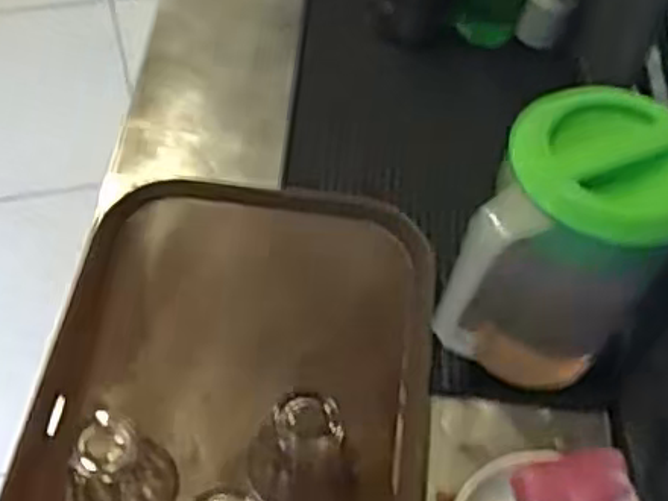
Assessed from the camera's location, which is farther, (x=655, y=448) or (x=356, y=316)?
(x=356, y=316)

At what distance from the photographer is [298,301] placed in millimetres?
795

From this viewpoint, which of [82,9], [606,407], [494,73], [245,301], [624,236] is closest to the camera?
[624,236]

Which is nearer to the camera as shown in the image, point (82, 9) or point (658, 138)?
point (658, 138)

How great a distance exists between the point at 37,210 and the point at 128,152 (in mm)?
1041

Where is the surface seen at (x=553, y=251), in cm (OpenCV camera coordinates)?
(14.2, 0.1, 56.6)

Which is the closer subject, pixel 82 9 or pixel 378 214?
pixel 378 214

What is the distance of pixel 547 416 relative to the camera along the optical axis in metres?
0.719

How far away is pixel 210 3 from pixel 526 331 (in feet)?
1.977

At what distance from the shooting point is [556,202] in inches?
21.55

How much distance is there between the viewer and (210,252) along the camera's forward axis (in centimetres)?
80.7

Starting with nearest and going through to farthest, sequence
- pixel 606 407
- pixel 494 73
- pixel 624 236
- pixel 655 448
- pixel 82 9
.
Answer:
pixel 624 236
pixel 655 448
pixel 606 407
pixel 494 73
pixel 82 9

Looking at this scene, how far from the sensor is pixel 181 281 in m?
0.816

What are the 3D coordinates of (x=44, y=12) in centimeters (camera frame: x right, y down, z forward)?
(-77.4, -63.7, 224.1)

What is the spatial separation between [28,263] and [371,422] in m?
1.281

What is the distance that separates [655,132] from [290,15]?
0.556 meters

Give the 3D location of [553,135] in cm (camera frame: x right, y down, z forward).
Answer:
(14.4, -7.6, 57.4)

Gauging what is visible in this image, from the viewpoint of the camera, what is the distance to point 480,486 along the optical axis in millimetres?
622

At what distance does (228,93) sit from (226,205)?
0.203m

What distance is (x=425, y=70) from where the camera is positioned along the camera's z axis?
970 mm

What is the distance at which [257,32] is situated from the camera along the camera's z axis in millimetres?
1015

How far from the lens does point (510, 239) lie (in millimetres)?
542

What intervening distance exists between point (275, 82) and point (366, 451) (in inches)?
16.33
